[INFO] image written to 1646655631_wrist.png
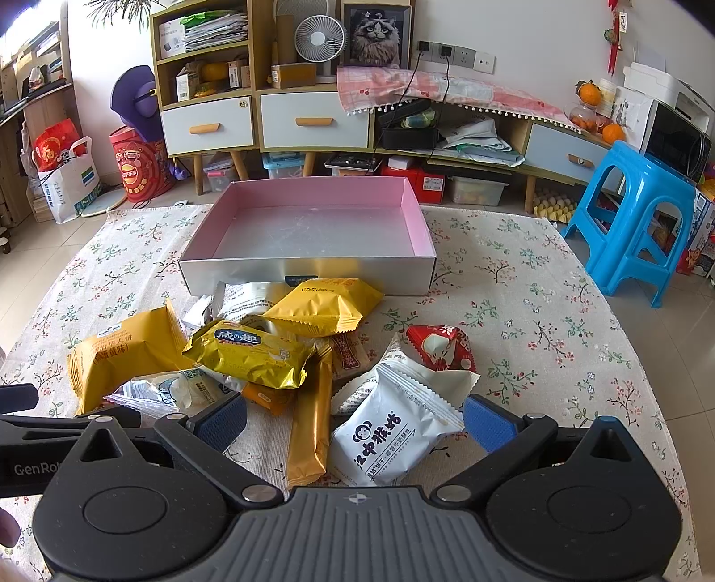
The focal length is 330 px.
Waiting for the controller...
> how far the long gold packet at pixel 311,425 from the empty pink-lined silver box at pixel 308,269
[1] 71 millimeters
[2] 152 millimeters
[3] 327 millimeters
2
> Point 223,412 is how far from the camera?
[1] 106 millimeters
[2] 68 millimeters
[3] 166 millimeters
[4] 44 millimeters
1
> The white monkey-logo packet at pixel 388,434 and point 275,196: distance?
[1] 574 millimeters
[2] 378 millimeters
2
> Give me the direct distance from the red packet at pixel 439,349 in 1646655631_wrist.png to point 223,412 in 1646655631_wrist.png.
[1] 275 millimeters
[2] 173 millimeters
2
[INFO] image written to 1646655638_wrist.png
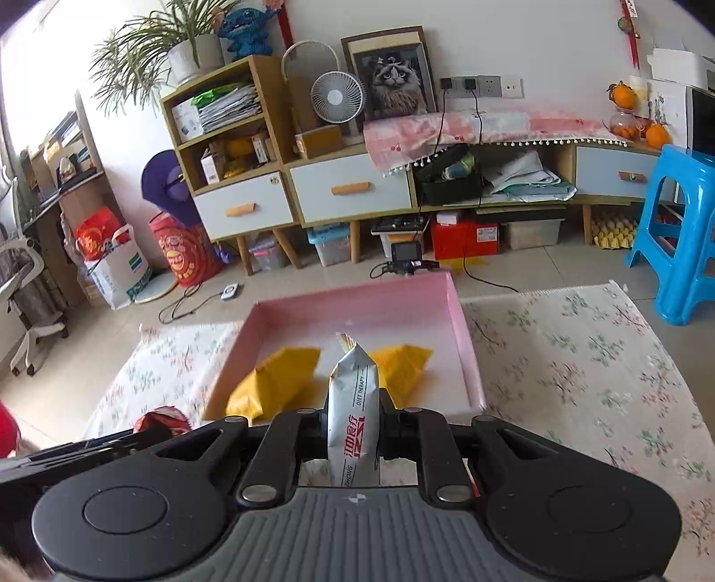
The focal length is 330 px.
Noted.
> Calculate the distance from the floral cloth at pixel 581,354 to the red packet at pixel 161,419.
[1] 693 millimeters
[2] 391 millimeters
2
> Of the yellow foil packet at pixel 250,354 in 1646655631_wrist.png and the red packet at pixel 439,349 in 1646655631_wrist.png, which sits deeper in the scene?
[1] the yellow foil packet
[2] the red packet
2
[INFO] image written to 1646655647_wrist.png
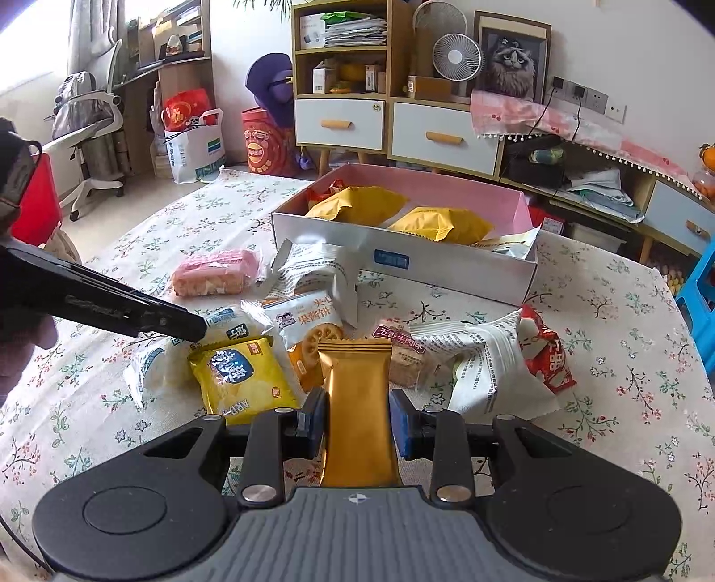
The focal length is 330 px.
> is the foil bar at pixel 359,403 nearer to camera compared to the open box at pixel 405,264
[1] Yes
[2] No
1
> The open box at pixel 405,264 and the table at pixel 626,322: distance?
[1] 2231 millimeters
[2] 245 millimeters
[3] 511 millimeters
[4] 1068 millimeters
2
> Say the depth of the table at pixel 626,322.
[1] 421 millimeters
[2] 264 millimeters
2
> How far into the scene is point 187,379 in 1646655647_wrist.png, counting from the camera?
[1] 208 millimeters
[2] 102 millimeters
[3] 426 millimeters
1
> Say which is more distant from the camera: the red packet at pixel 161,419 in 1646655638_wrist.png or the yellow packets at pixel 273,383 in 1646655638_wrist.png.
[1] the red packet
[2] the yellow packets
2
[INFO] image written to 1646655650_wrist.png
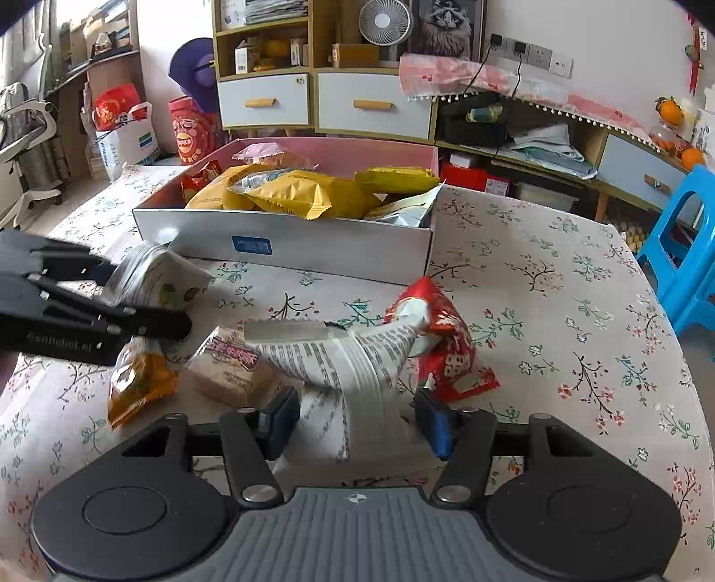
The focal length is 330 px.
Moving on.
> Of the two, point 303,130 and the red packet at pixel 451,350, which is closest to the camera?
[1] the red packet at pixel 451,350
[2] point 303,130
1
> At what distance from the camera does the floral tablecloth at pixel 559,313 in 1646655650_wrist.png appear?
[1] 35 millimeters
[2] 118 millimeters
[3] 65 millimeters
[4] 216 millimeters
4
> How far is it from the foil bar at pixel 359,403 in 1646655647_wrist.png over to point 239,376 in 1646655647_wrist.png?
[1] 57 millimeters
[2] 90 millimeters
2
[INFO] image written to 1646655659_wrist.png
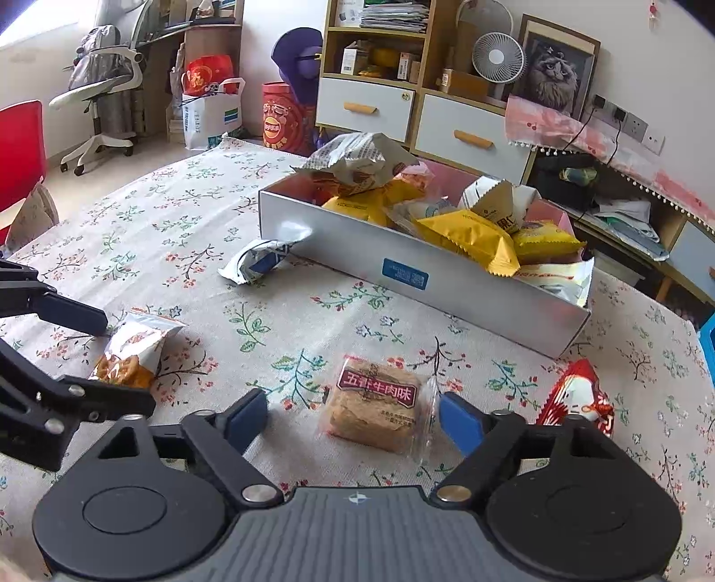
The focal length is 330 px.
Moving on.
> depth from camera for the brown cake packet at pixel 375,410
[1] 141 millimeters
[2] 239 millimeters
1
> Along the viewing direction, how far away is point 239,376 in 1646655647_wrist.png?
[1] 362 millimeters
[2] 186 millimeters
2
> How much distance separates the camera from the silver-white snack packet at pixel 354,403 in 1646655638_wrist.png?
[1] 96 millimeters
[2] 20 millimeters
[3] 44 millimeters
1
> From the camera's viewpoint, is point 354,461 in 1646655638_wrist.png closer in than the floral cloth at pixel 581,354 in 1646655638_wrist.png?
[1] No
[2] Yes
2
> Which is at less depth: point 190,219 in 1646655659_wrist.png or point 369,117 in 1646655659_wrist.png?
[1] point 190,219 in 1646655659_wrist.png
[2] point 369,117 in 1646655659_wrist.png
1
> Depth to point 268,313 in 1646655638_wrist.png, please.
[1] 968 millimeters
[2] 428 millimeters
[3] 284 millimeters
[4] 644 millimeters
2
